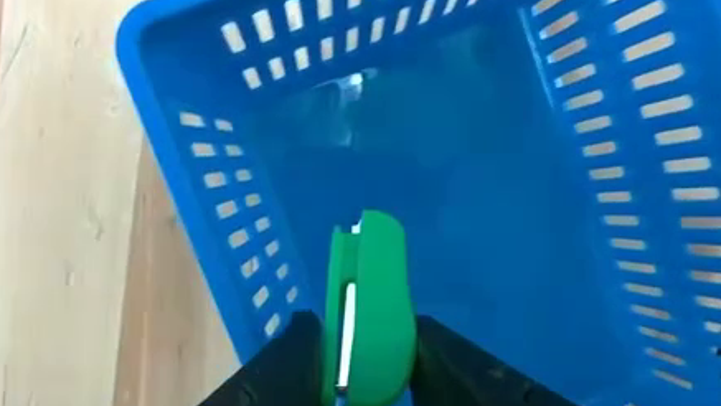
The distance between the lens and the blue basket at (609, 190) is 16.5 cm.
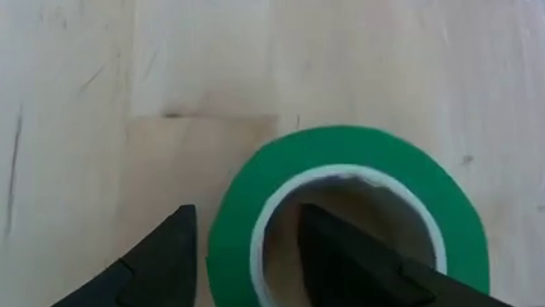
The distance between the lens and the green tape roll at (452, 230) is 9.4 cm.
